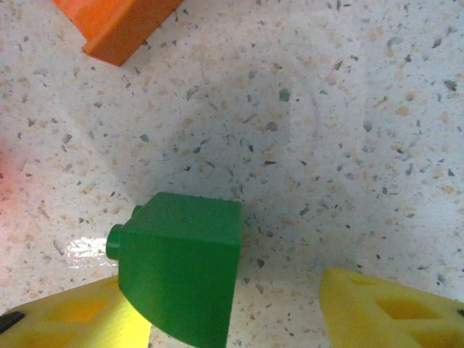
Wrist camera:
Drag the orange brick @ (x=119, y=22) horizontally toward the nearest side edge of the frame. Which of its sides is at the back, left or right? right
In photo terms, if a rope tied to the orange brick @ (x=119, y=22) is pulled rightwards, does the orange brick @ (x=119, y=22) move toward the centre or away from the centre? toward the centre
